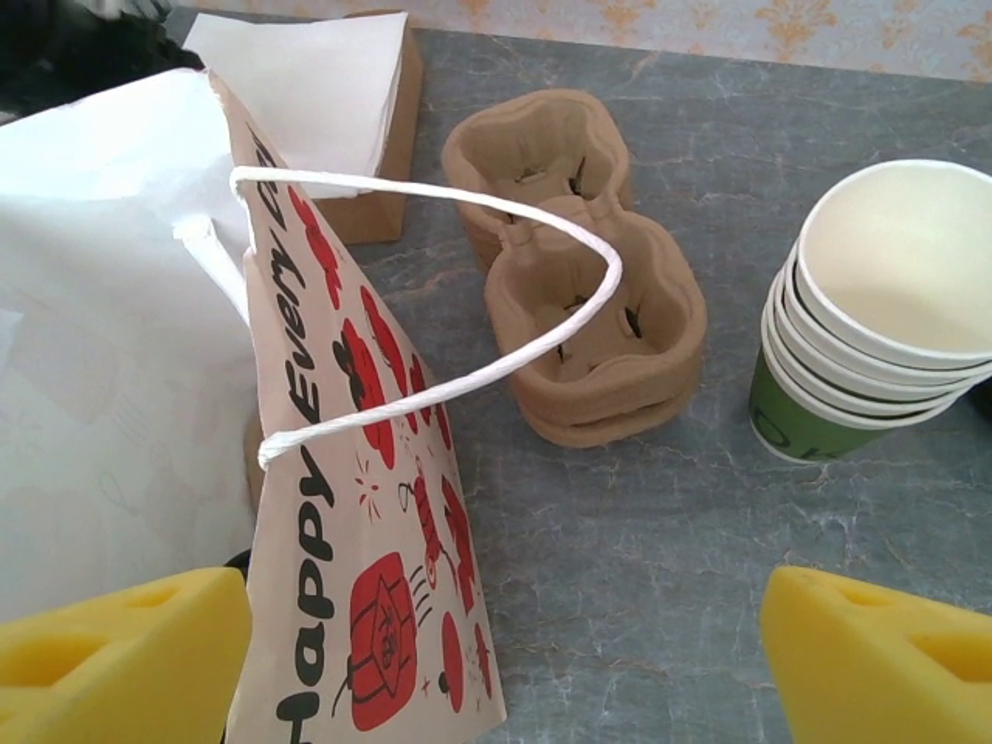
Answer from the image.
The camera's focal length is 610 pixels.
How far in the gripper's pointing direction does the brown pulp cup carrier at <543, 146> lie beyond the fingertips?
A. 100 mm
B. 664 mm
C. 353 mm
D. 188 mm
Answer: C. 353 mm
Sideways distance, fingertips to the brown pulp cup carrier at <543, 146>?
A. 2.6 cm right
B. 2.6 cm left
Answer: A. 2.6 cm right
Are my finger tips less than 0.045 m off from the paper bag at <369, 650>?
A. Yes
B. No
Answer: B. No
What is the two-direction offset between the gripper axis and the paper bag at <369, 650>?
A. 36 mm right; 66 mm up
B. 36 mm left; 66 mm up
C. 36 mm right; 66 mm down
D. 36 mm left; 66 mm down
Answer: D. 36 mm left; 66 mm down
